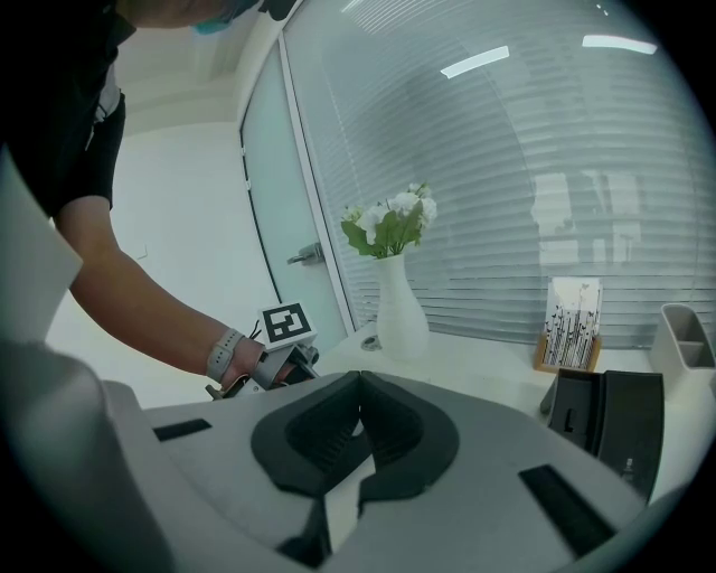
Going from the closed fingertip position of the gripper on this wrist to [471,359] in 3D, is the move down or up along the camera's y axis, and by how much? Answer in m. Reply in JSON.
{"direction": "down", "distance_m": 0.079}

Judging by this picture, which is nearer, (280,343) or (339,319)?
(280,343)

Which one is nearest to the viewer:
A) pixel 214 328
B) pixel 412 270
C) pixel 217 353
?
pixel 217 353

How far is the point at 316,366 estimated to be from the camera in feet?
1.238

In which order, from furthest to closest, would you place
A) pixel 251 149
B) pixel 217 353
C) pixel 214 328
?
pixel 251 149 > pixel 214 328 > pixel 217 353

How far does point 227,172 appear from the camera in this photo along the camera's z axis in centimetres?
100.7

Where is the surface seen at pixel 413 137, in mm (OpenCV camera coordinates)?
(114, -319, 278)

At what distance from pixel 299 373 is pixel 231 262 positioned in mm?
1328

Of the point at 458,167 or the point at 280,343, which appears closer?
the point at 280,343

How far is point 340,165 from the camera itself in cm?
43.2

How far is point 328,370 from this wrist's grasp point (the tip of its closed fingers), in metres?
0.284

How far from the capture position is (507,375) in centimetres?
20.0

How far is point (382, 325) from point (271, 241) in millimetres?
1030

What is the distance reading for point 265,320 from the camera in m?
0.199

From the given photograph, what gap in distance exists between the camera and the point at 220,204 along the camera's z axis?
101.3cm

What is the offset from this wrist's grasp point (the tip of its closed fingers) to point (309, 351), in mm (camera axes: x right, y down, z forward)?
(-64, 39, 122)

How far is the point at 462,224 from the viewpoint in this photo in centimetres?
28.8

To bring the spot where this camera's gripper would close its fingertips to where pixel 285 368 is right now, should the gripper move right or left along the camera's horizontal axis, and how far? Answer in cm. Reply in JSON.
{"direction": "left", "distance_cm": 7.9}

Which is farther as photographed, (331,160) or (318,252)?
(318,252)

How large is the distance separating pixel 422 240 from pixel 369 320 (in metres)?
0.326

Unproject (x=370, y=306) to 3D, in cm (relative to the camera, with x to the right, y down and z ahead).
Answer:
(3.8, 5.9, 54.6)

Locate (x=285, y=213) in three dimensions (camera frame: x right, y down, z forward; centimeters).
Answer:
(-36.0, -36.7, 75.2)

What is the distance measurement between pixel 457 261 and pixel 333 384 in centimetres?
33.8

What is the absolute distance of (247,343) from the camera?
0.193 meters

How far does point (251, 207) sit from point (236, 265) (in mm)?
490

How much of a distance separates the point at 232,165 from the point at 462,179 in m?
1.675

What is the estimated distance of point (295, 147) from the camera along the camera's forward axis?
51.7 cm
